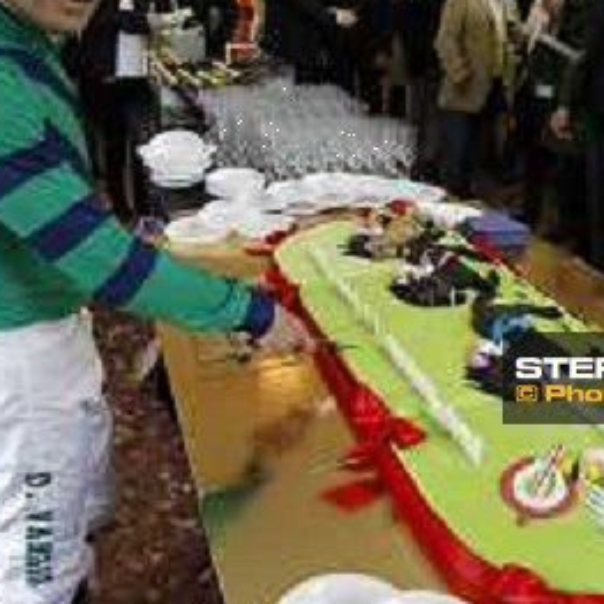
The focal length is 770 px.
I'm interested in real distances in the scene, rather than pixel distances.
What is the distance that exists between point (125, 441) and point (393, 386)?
1189 millimetres

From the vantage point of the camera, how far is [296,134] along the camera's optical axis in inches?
96.6

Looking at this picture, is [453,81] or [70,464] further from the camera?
[453,81]

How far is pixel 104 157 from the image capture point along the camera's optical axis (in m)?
3.67

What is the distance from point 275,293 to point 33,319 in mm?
531

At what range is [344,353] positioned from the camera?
1.27 meters

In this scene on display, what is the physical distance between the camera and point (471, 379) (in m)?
1.18

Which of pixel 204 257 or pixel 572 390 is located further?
pixel 204 257

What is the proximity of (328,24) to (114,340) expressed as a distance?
2.40 m

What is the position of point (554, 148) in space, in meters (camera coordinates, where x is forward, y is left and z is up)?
(3.07, -1.04, 0.63)

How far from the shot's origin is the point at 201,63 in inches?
140

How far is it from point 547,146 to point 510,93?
57 centimetres

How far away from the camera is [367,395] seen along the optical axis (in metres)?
1.16

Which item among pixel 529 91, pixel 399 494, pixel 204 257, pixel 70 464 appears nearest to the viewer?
pixel 399 494

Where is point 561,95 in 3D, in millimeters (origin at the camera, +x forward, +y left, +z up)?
(3008, -1052, 836)

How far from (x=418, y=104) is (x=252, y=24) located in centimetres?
225

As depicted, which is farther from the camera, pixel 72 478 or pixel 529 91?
pixel 529 91

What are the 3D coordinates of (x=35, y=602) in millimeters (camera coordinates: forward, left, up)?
(1242, 396, -448)

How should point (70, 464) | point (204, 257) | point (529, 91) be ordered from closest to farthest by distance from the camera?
point (70, 464) < point (204, 257) < point (529, 91)

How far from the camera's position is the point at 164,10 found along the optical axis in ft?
12.9

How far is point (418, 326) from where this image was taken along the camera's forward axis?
52.1 inches

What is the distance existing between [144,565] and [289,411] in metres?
0.77

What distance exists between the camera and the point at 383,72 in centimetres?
459
